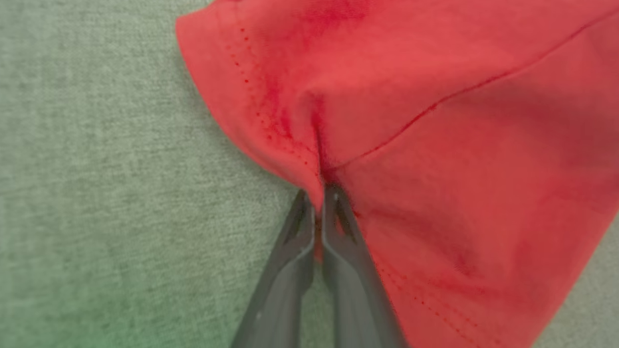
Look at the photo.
* **the surface at (105, 24) range from camera:** 3.9 inches
* **depth of the surface at (384, 90):** 3.3 inches
* **distance camera to the surface at (264, 0):** 3.6 inches
